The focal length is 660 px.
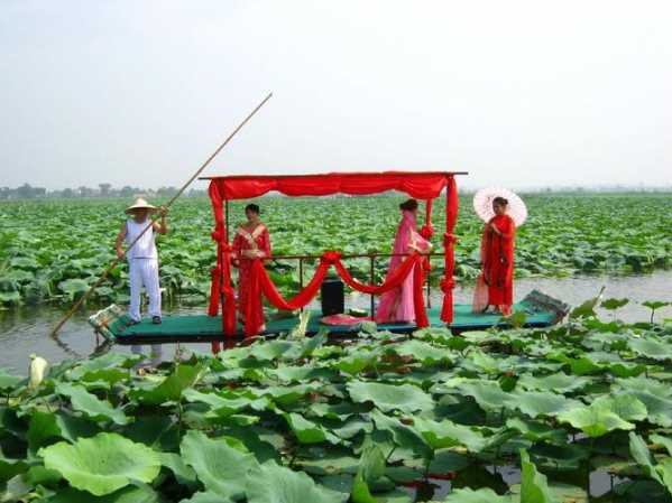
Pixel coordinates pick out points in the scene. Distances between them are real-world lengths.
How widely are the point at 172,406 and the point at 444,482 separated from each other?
1.54m

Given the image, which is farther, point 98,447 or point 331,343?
point 331,343

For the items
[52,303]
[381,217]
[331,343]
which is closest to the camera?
[331,343]

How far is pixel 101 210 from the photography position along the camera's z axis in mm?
39606

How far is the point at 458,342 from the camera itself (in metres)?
5.17

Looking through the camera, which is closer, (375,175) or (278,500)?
(278,500)

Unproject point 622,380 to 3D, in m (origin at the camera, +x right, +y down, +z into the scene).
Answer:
(1.81, 0.82, 4.17)

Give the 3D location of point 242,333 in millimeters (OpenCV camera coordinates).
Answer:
(-958, 843, 6766)

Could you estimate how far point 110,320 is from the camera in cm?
670

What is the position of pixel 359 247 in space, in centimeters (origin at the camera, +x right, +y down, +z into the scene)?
(52, -10, 1462)

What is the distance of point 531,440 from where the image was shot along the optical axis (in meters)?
3.42

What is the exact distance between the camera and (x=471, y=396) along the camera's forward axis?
3.85 m

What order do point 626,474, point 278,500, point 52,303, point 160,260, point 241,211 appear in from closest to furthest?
point 278,500
point 626,474
point 52,303
point 160,260
point 241,211

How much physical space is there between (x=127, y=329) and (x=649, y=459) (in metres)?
5.21

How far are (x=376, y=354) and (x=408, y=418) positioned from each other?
0.96 metres

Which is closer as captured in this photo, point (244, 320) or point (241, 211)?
point (244, 320)

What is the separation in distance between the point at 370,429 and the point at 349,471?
333mm

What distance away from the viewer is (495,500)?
257 centimetres

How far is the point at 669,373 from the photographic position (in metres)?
4.78

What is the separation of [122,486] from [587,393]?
2.95 metres

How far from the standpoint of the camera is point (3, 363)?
6.12m

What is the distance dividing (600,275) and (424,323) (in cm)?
666

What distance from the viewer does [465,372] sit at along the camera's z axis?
4.44 meters
